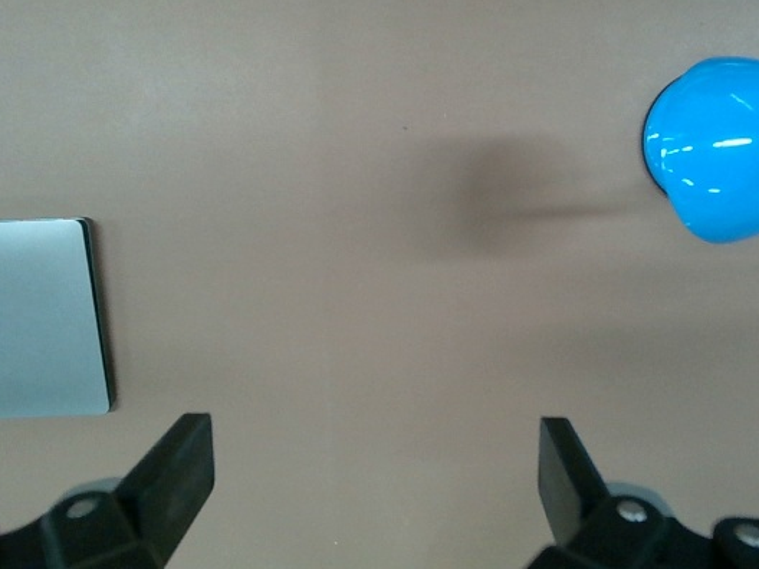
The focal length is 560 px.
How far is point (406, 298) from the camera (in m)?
0.583
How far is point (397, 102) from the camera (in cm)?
55.5
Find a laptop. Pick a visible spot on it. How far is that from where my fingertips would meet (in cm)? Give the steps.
Where the fingertips would meet: pixel (381, 428), depth ≈ 16.4 cm
Laptop: pixel (29, 342), depth ≈ 57.8 cm
Ahead = object depth − fingertip depth = 57.8 − 16.4 = 41.4 cm
Right of the fingertips ≈ -39.6 cm
Down from the fingertips ≈ 6.2 cm
Straight-line distance = √(ahead² + right² + down²) = √(41.4² + (-39.6)² + 6.2²) = 57.6 cm
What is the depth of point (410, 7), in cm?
54.2
